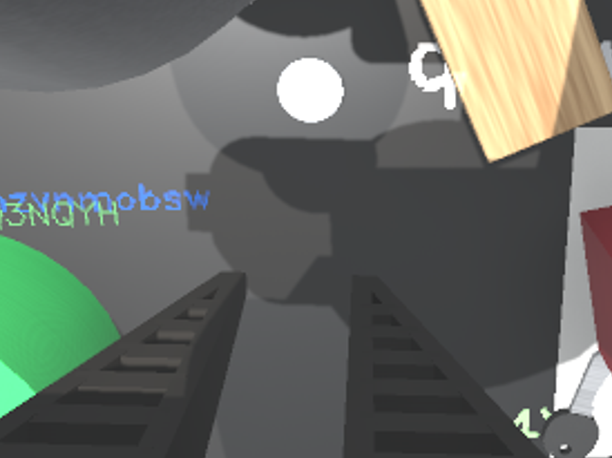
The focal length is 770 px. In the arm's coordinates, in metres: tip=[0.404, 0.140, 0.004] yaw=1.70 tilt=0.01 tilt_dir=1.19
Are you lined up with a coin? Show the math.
Coin: pixel (311, 90)
Spot straight below the gripper: (324, 127)
Error right in the picture ≈ -0.004 m
Error up in the picture ≈ 0.012 m
Picture right, in the arm's axes = (cos(yaw), sin(yaw)) = (cos(1.70), sin(1.70)) = (-0.129, 0.992)
Picture up, in the arm's axes = (-sin(yaw), cos(yaw)) = (-0.992, -0.129)
Move = error right · picture right + error up · picture up = -0.004 · (-0.129, 0.992) + 0.012 · (-0.992, -0.129) = (-0.011, -0.006) m
Goal = tip + move = (0.404, 0.140) + (-0.011, -0.006) = (0.393, 0.134) m
Length of the move = √((-0.011)² + (-0.006)²) = 0.013 m
Lined up (within 0.02 m)? 0.013 < 0.02, so yes
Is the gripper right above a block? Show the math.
Block: pixel (517, 36)
Spot straight below the gripper: (324, 127)
Error right in the picture ≈ 0.048 m
Error up in the picture ≈ 0.033 m
Picture right, in the arm's axes = (cos(yaw), sin(yaw)) = (cos(1.70), sin(1.70)) = (-0.129, 0.992)
Picture up, in the arm's axes = (-sin(yaw), cos(yaw)) = (-0.992, -0.129)
Move = error right · picture right + error up · picture up = 0.048 · (-0.129, 0.992) + 0.033 · (-0.992, -0.129) = (-0.039, 0.043) m
Goal = tip + move = (0.404, 0.140) + (-0.039, 0.043) = (0.365, 0.183) m
Length of the move = √((-0.039)² + 0.043²) = 0.058 m
Lined up (within 0.02 m)? 0.058 ≥ 0.02, so no
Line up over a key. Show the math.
Key: pixel (577, 416)
Spot straight below the gripper: (324, 127)
Error right in the picture ≈ 0.085 m
Error up in the picture ≈ -0.095 m
Picture right, in the arm's axes = (cos(yaw), sin(yaw)) = (cos(1.70), sin(1.70)) = (-0.129, 0.992)
Picture up, in the arm's axes = (-sin(yaw), cos(yaw)) = (-0.992, -0.129)
Move = error right · picture right + error up · picture up = 0.085 · (-0.129, 0.992) + (-0.095) · (-0.992, -0.129) = (0.083, 0.097) m
Goal = tip + move = (0.404, 0.140) + (0.083, 0.097) = (0.487, 0.237) m
Length of the move = √(0.083² + 0.097²) = 0.128 m
Lined up to begin with (within 0.02 m)? 0.128 ≥ 0.02, so no
